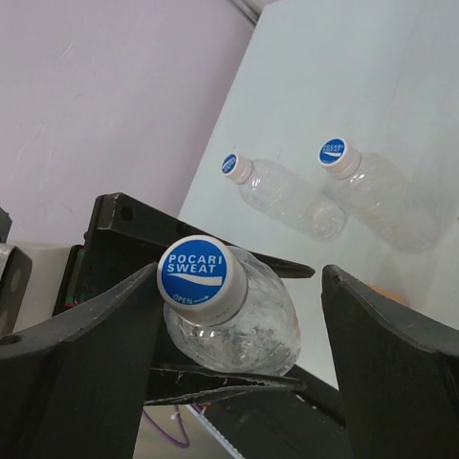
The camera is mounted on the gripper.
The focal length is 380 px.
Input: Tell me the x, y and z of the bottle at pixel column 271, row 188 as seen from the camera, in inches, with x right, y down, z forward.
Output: (1.3, -2.0, 17.6)
